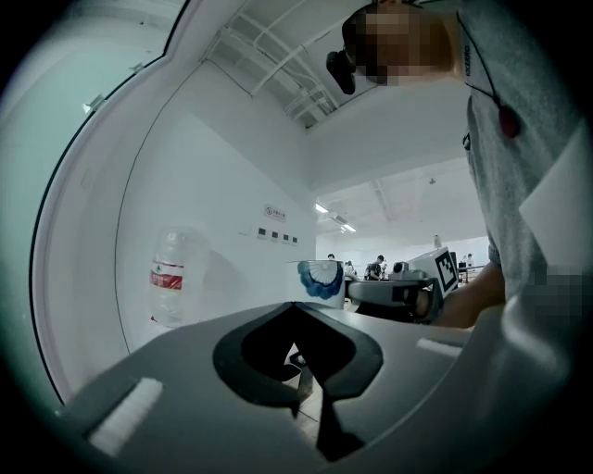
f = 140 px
The estimated depth of the surface at (262, 161) from the camera is 1.17 metres.
The distance separating the surface at (325, 218) and the surface at (381, 243) is roughly 2.44 metres.
The depth at the surface at (227, 195) is 0.89 metres.
From the look of it, the surface at (381, 243) is 4.70 metres from the camera.
Looking through the camera, the surface at (345, 224) is about 4.49 metres away.
Straight-line distance, the surface at (227, 195) to the surface at (345, 224): 4.17 metres.
The picture puts the surface at (222, 123) at a depth of 0.89 metres.
